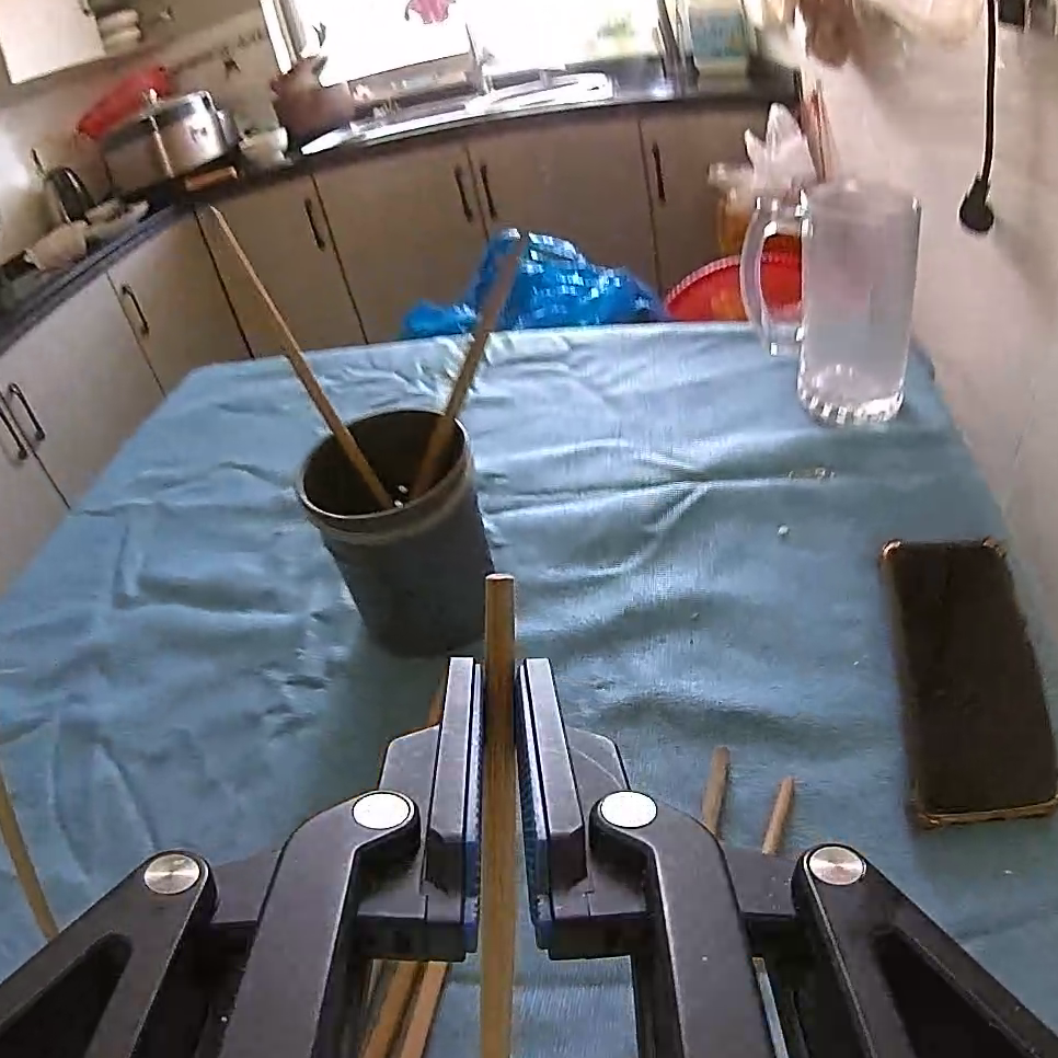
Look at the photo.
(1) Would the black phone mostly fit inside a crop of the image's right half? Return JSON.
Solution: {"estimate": "yes"}
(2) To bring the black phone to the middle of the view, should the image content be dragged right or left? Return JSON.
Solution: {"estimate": "left"}
